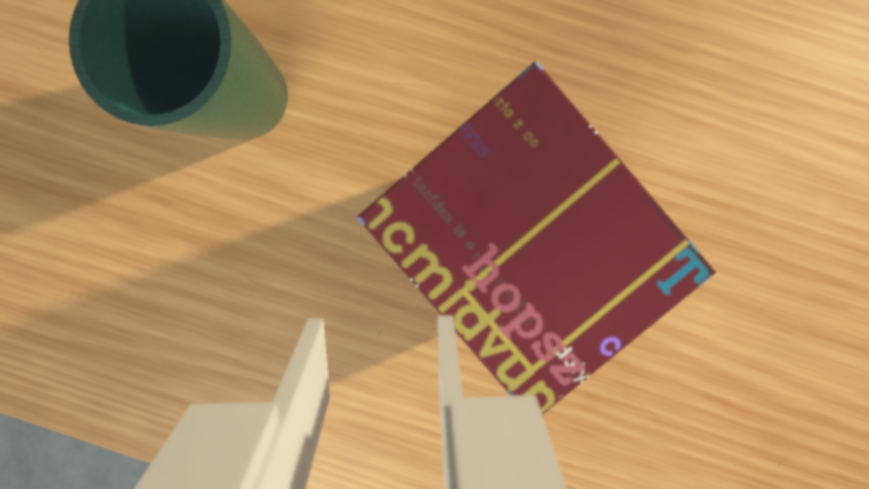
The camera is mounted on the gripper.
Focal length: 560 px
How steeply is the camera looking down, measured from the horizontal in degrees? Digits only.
86
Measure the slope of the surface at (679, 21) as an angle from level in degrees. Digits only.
0
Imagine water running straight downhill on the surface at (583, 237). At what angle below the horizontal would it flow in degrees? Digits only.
0
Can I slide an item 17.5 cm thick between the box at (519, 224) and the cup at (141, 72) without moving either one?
No
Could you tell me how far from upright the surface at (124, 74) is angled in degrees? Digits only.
3
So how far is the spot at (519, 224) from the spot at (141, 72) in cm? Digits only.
20.8
